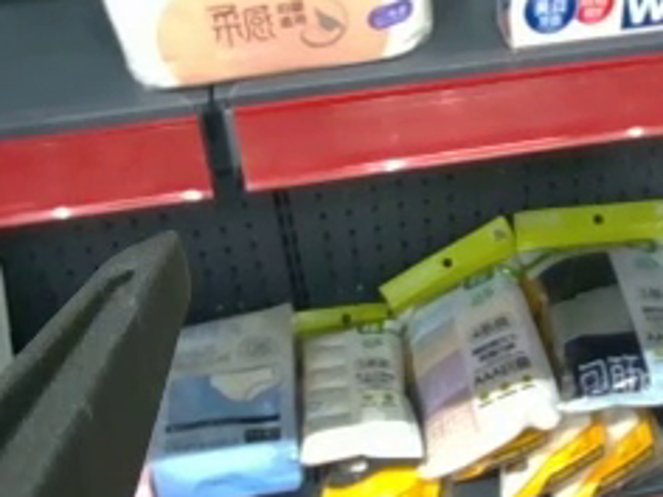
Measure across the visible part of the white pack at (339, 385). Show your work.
Real span ≈ 9.0 cm
Edge pixels: (303, 388), (406, 381)
Span in pixels = √((406 - 303)² + (388 - 381)²) = 103 px
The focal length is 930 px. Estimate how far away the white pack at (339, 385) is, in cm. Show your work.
Depth = focal length × real span / span in pixels = 930 × 9.0 / 103 = 81.3 cm
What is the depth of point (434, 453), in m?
0.757
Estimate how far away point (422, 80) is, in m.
0.452
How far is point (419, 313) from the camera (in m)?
0.854
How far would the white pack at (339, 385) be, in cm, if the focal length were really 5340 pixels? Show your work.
Depth = focal length × real span / span in pixels = 5340 × 9.0 / 103 = 466.6 cm
